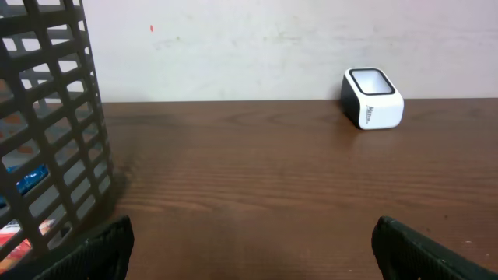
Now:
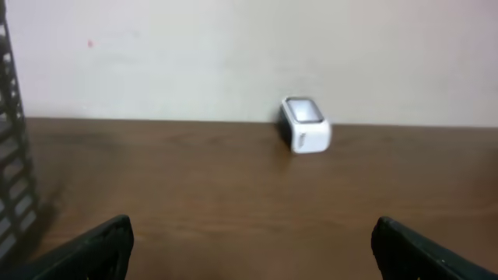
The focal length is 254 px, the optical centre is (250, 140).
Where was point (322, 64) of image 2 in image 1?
[392, 30]
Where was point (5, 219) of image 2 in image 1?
[86, 180]
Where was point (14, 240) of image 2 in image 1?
[94, 201]
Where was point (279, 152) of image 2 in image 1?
[343, 128]
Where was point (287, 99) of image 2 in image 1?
[350, 71]
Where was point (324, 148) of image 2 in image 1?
[395, 124]
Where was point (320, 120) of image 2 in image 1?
[391, 92]
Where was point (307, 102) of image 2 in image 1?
[374, 72]
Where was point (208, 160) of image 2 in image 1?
[267, 137]
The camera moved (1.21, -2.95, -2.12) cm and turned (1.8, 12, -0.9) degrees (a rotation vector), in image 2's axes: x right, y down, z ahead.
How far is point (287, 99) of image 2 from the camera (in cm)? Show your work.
Match in image 1: (350, 71)
Lens distortion: small
Corrected for the turn = (350, 71) rotated by (-1.8, -12, 0.9) degrees = (293, 84)
Shift in y = 84 - 99 = -15 px
Pixels from centre = 84 - 140 = -56 px
Depth = (focal length * move down - pixels from centre * move ahead) / shift = (254 * (-2.95) - (-56) * (-2.12)) / (-15) = (-749.3 - 118.72) / (-15) = -868.02 / (-15) = 57.9 cm
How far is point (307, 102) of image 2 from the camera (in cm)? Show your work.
Match in image 1: (374, 72)
Lens distortion: small
Corrected for the turn = (374, 72) rotated by (-1.8, -12, 0.9) degrees = (314, 87)
Shift in y = 87 - 102 = -15 px
Pixels from centre = 87 - 140 = -53 px
Depth = (focal length * move down - pixels from centre * move ahead) / shift = (254 * (-2.95) - (-53) * (-2.12)) / (-15) = (-749.3 - 112.36) / (-15) = -861.66 / (-15) = 57.4 cm
